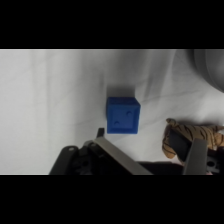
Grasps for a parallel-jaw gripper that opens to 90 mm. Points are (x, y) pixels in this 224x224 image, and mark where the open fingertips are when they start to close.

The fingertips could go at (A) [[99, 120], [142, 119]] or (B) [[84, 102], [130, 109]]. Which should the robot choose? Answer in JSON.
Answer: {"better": "A", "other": "finger_hits_object"}

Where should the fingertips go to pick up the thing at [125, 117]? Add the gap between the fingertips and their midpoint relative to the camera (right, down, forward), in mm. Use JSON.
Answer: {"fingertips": [[101, 113], [141, 113]], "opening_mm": 79, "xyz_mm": [18, 0, 237]}

